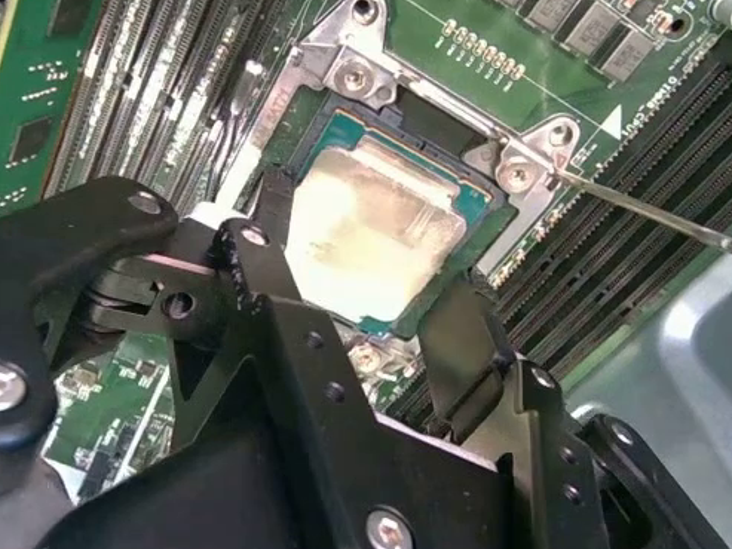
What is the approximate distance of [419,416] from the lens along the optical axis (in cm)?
19.6

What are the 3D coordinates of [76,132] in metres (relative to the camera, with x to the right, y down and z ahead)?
(-0.069, -0.034, 0.137)

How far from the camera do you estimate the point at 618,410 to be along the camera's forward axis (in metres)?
0.177

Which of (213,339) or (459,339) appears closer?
(213,339)

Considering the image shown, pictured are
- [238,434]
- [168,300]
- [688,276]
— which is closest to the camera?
[238,434]

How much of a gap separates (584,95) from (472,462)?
0.093 meters

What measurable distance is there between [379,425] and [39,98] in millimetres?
98

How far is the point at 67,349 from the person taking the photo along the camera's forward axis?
0.089 meters

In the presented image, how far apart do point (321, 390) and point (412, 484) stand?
0.053ft

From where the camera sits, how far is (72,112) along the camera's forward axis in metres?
0.133

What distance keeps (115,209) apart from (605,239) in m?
0.125

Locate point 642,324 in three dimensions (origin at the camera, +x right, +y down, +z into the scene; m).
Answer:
(0.082, 0.015, 0.180)

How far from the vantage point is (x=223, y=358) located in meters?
0.097

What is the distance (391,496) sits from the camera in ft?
0.217

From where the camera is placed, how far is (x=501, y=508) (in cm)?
8.5

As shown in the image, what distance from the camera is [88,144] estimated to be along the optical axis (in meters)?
0.140

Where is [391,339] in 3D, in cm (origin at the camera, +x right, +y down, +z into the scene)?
(0.7, 1.9, 17.6)

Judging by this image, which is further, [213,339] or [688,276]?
[688,276]

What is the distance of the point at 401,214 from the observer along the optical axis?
148 millimetres

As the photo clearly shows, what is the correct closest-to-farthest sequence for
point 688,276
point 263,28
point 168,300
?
point 168,300
point 263,28
point 688,276

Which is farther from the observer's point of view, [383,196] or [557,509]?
[383,196]

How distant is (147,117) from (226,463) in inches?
3.91
